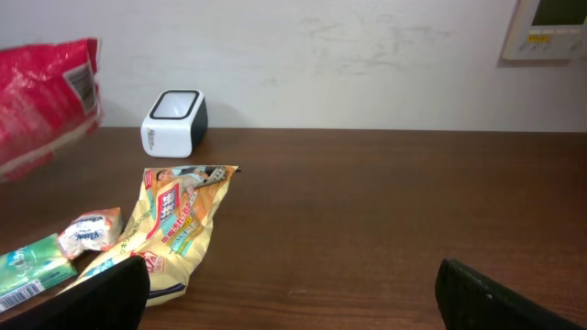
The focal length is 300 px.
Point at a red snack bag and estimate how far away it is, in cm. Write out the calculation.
Pixel: (49, 100)
Opposite edges: (50, 44), (50, 159)
Size in the image = 159 - 44 = 115 px
Real size ≈ 8.3 cm
Depth = focal length × real size / size in the image = 300 × 8.3 / 115 = 21.7 cm
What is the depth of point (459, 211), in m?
0.387
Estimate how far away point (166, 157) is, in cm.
52.7
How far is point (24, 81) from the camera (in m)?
0.196
